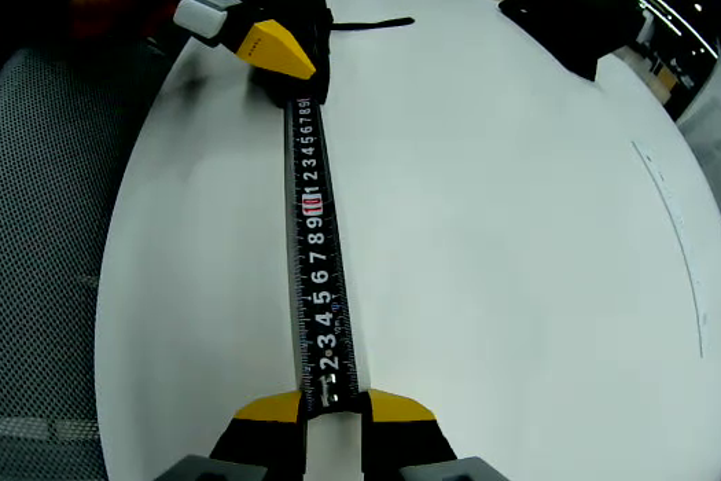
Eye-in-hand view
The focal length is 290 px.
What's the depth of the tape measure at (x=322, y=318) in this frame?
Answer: ~121 millimeters.
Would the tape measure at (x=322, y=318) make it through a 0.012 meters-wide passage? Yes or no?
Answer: No.
